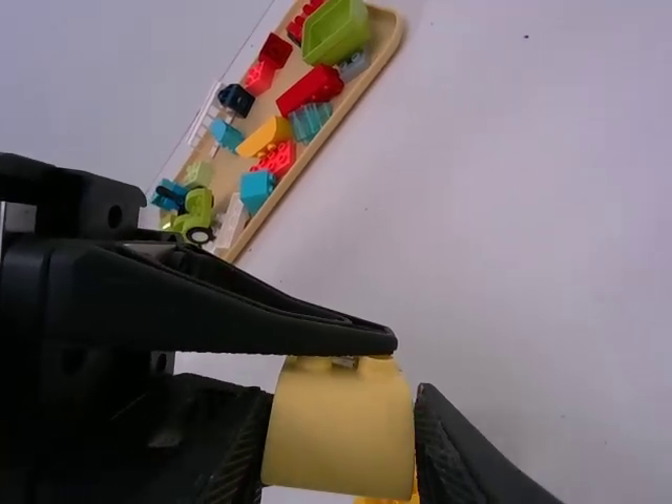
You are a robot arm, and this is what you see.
Which one is deeper in the image, pixel <61, 289> or pixel <15, 102>?
=> Pixel <15, 102> is farther.
Depth of pixel <259, 39> from the viewer?
=> 64.5 centimeters, roughly.
Under 60 centimeters from the camera, pixel <530, 138>? Return a boolean.
=> True
Quick sanity check: pixel <357, 470> more than 3 centimeters out from the camera? Return a boolean.
=> True
How far is pixel <563, 174> from where the picture was taken?
=> I'd say 22.7 centimeters.
What distance separates pixel <542, 164> from the camera?
=> 23.8 centimeters.
Distance from pixel <357, 470> to pixel <563, 174>?
=> Looks like 20.9 centimeters.
